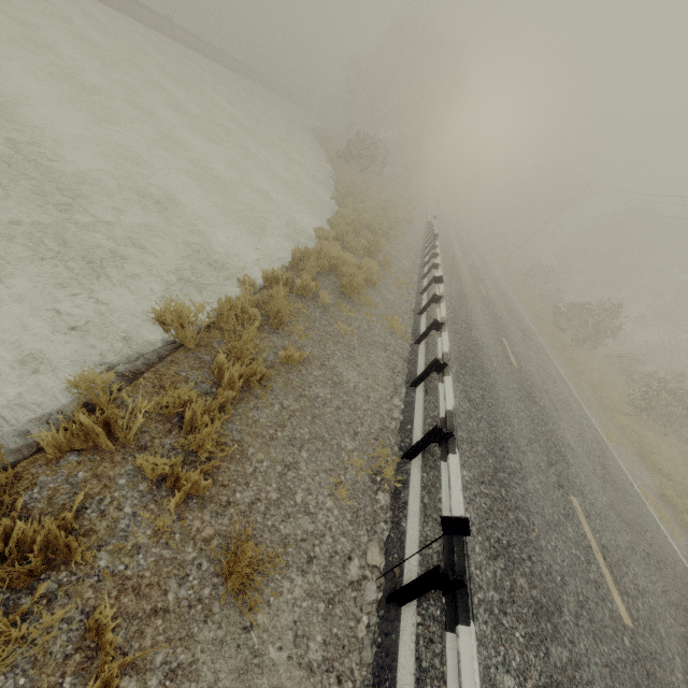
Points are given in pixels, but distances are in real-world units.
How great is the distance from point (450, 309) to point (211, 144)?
12.0 metres

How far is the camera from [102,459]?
317 cm

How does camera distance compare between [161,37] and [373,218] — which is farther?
[161,37]

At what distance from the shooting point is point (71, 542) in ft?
7.82

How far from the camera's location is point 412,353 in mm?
8289

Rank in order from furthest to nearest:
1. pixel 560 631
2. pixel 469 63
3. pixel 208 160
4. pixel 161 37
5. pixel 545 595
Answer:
pixel 469 63, pixel 161 37, pixel 208 160, pixel 545 595, pixel 560 631

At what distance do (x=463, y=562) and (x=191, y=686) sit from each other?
2432 mm

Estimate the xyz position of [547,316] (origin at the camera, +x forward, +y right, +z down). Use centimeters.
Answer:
(2425, 1436, -193)

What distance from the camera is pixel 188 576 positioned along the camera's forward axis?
2842 millimetres

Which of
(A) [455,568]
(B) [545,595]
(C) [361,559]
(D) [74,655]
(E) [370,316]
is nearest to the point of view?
(D) [74,655]

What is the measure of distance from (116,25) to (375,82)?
3030cm

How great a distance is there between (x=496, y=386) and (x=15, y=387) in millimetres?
9270

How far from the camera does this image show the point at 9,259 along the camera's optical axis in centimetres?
487

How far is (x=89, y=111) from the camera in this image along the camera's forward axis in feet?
34.0

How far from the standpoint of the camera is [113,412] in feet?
10.7

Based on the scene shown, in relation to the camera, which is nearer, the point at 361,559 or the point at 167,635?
the point at 167,635

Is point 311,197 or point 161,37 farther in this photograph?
point 161,37

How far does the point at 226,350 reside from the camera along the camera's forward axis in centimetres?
464

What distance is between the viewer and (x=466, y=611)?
298cm

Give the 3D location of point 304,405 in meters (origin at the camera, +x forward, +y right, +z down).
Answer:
(5.07, -0.58, 0.91)

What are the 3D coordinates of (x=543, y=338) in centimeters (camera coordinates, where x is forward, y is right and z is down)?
(1956, 1134, -34)

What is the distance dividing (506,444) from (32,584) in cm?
716

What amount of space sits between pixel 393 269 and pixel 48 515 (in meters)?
12.1
